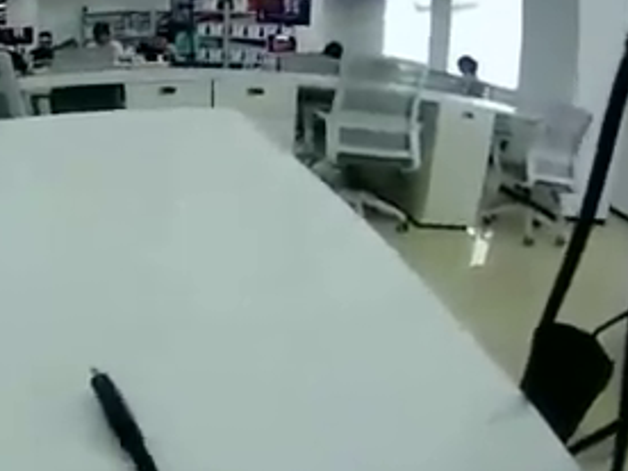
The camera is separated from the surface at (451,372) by 19.8 cm.
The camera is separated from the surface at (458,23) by 538.0 cm.
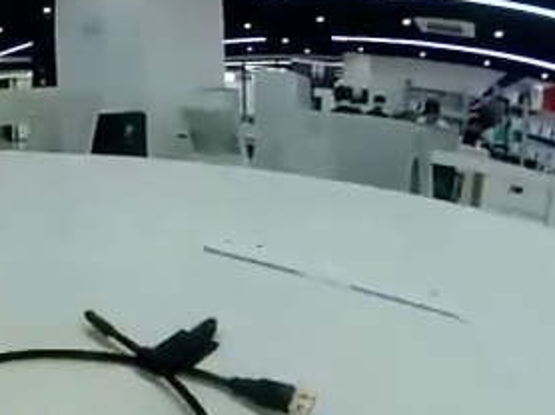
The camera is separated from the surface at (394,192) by 95.7 cm.
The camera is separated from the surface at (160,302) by 34.3 cm.
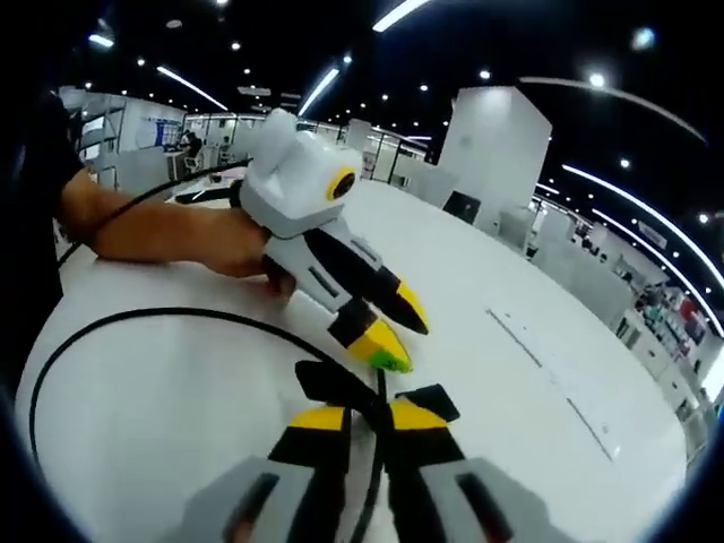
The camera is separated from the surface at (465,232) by 81.0 cm.
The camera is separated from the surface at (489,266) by 51.5 cm.
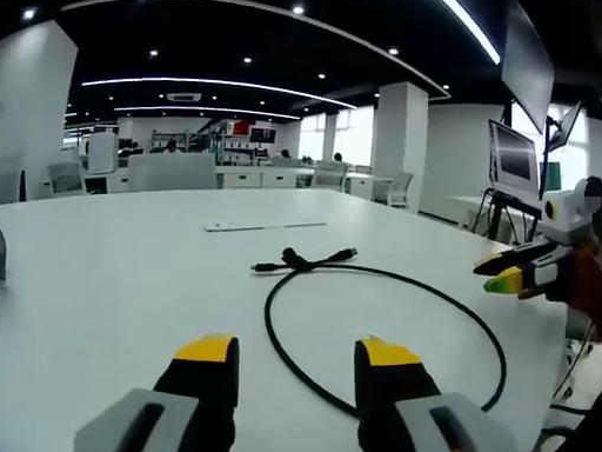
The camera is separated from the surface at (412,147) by 402.4 cm.
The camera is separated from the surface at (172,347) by 17.6 cm.
